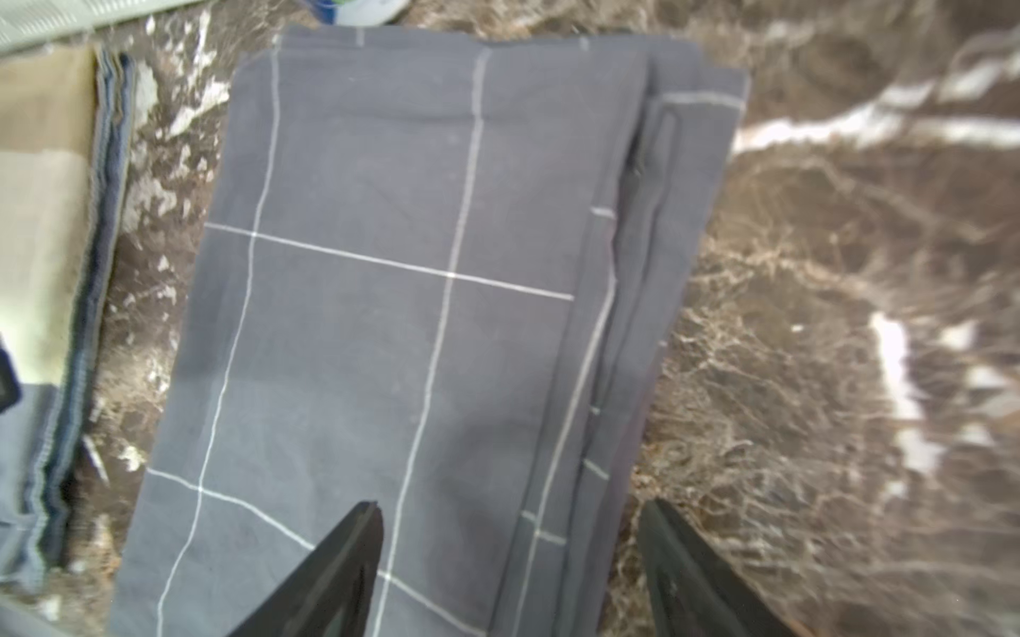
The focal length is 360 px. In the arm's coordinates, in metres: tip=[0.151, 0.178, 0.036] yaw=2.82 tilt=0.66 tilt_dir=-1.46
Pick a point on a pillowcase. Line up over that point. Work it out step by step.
Pillowcase: at (386, 221)
Going straight down, the gripper lands at: (522, 503)
Gap right in the image: about -0.049 m
Gap up in the image: about 0.086 m
Image right, in the arm's axes = (cos(yaw), sin(yaw)) = (cos(2.82), sin(2.82)) = (-0.949, 0.316)
Image up, in the arm's axes = (-sin(yaw), cos(yaw)) = (-0.316, -0.949)
Move = gap right * image right + gap up * image up = -0.049 * (-0.949, 0.316) + 0.086 * (-0.316, -0.949) = (0.019, -0.097) m
Target = tip + move = (0.151, 0.178) + (0.019, -0.097) = (0.170, 0.081) m
Distance to move = sqrt(0.019^2 + (-0.097)^2) = 0.099 m
Already lined up (within 0.02 m)? 0.099 >= 0.02, so no
